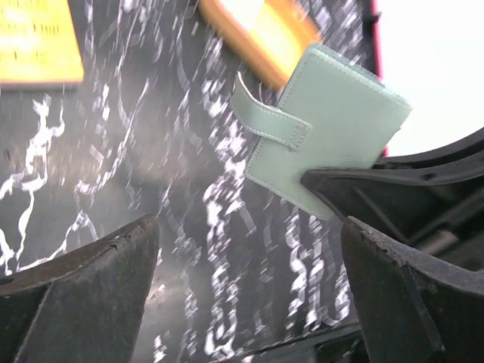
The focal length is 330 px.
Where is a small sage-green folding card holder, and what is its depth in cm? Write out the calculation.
Position in the image: (332, 122)
Endpoints: (262, 185), (346, 59)
Size in pixels = √((346 - 262)² + (185 - 59)²) = 151 px
Actual size ≈ 10.3 cm
Distance from the camera = focal length × actual size / size in pixels = 330 × 10.3 / 151 = 22.5 cm
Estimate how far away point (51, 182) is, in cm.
30.3
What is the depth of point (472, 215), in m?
0.18
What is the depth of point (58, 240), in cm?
30.3
